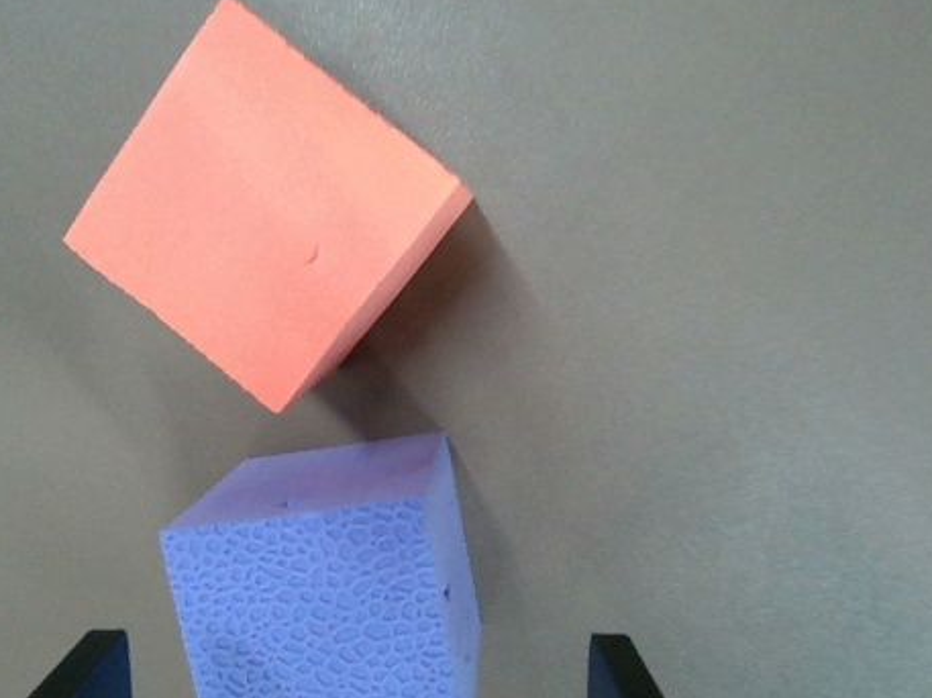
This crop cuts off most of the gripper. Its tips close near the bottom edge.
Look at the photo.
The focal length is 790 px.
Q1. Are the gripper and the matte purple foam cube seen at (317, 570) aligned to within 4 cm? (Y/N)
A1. Y

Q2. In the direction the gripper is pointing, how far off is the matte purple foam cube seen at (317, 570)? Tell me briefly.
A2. 0.9 cm.

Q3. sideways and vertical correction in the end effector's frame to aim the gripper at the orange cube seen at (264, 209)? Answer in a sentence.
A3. You'd move 1.9 cm left and 9.7 cm up.

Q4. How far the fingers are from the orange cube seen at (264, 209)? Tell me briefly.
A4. 9.9 cm in a straight line.

